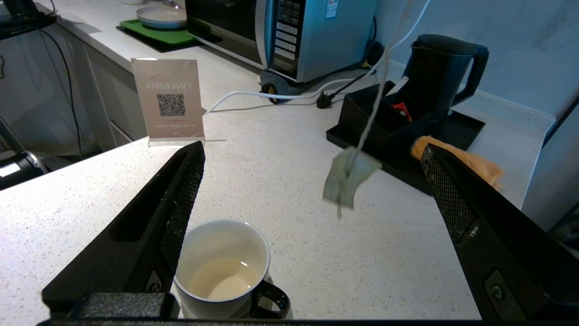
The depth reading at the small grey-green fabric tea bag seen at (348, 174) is 0.519 meters.
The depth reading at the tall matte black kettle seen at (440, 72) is 0.595 meters.
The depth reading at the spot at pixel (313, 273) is 0.381 meters.
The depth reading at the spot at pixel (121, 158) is 0.509 meters.
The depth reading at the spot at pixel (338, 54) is 0.817 meters.
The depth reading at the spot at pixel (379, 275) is 0.388 meters.
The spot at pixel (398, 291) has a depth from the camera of 0.373 meters.
